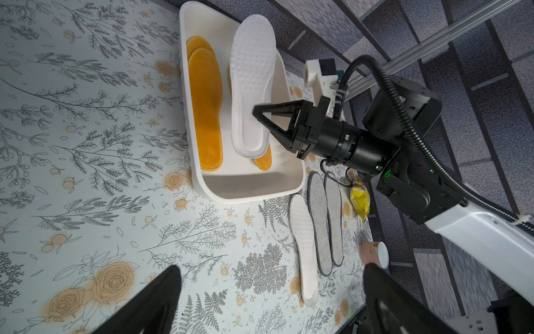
<question>In terms of the image's left and right, which way does the white textured insole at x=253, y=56 go to reach the floral table cover at x=106, y=215?</question>
<answer>left</answer>
<question>If the gripper has to avoid the white textured insole, which way should it move vertically in the image, up or down?</question>
<answer>down</answer>
<question>Taking the floral table cover at x=106, y=215 as the starting point, is the white textured insole up or down in the frame?</question>
<answer>up</answer>
